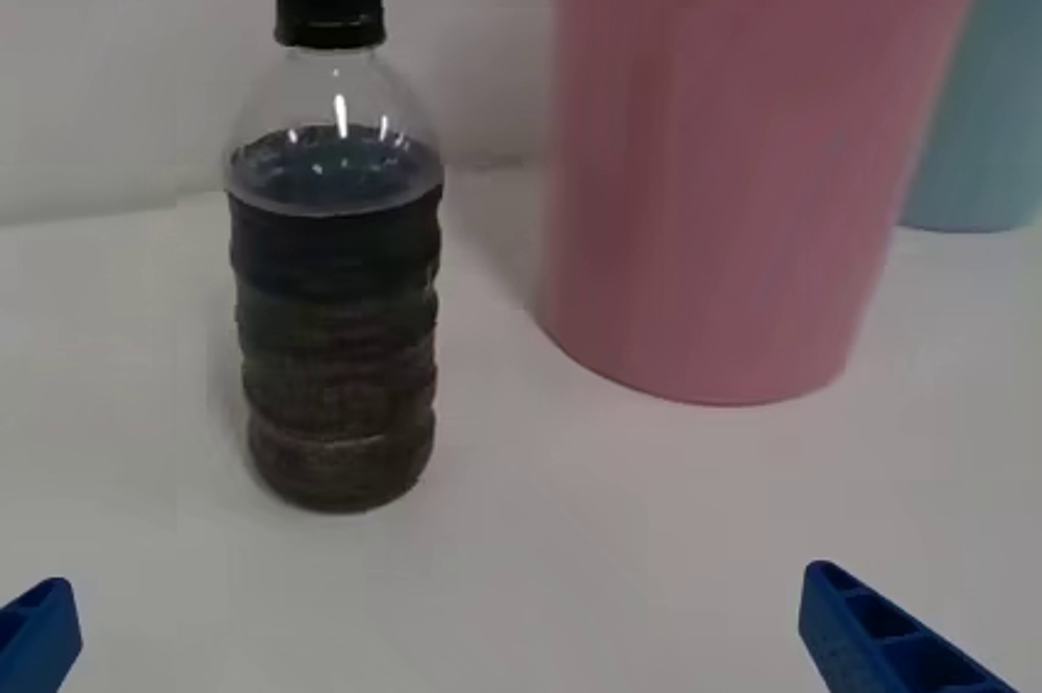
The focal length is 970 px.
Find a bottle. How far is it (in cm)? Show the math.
Position in the image: (337, 251)
Edges: (232, 231), (441, 231)
Size in the image = 441 − 232 = 209 px
Real size ≈ 6.5 cm
Distance from the camera = focal length × real size / size in the image = 970 × 6.5 / 209 = 30.2 cm
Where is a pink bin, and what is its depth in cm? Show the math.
Position in the image: (770, 79)
Edges: (555, 75), (936, 98)
Size in the image = √((936 − 555)² + (98 − 75)²) = 382 px
Real size ≈ 14.1 cm
Distance from the camera = focal length × real size / size in the image = 970 × 14.1 / 382 = 35.8 cm
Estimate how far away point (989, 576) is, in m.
0.316
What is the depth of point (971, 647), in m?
0.290
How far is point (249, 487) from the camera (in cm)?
35.6
